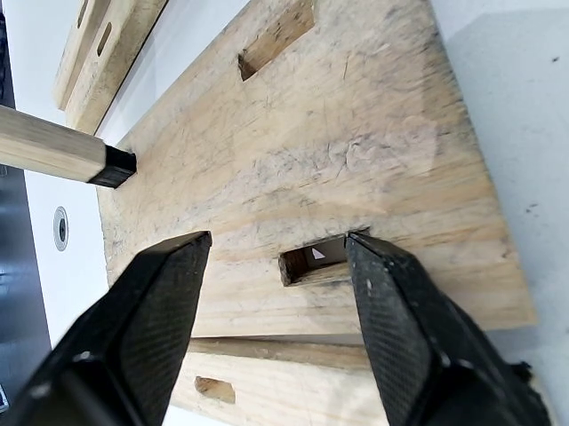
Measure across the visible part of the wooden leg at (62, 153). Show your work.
Real span ≈ 3.0 cm
Edges: (56, 175), (71, 129)
Span in pixels = √((71 − 56)² + (175 − 129)²) = 48 px
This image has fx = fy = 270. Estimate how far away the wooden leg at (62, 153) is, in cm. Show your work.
Distance = focal length × real span / span in pixels = 270 × 3.0 / 48 = 16.9 cm
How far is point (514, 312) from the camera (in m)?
0.071
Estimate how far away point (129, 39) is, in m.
0.190
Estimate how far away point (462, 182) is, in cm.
7.7
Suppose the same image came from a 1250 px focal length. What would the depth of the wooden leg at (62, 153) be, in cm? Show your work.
Distance = focal length × real span / span in pixels = 1250 × 3.0 / 48 = 78.1 cm
